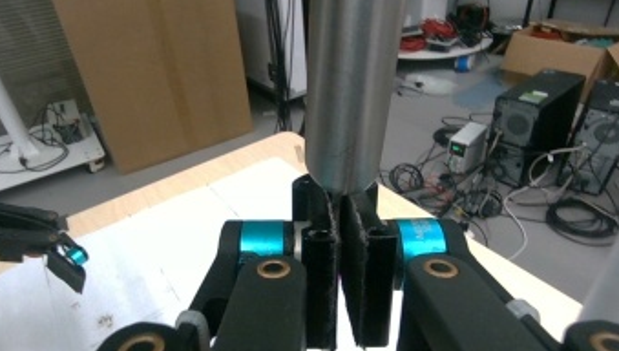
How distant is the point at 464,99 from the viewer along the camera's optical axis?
8.054 ft

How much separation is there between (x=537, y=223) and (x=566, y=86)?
0.55 m

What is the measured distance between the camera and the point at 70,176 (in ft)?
6.44

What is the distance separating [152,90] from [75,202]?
626 millimetres

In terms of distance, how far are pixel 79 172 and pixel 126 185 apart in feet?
1.11

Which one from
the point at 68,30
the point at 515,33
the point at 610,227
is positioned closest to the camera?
the point at 610,227

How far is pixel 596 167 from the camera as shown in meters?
1.52

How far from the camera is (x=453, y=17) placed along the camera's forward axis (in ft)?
10.52

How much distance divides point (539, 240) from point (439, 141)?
76.0 centimetres

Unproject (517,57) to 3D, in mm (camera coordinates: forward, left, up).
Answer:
(2503, -1269, 719)

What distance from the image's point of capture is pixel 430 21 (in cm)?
290.8

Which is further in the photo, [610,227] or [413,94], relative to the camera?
[413,94]

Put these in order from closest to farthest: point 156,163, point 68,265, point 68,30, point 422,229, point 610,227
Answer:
point 422,229, point 68,265, point 610,227, point 68,30, point 156,163

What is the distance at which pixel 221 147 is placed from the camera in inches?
84.83

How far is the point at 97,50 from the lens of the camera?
1.66m

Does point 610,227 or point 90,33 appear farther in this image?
point 90,33

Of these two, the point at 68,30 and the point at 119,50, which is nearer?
the point at 68,30

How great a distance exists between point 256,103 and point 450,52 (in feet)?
4.49

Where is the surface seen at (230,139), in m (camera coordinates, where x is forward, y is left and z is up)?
(2.222, 0.443, 0.199)

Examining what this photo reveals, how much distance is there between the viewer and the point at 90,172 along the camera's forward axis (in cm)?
197.2

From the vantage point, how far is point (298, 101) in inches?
96.68

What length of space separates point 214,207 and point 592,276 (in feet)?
4.14

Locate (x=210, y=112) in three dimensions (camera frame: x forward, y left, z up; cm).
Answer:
(207.8, 52.1, 33.1)
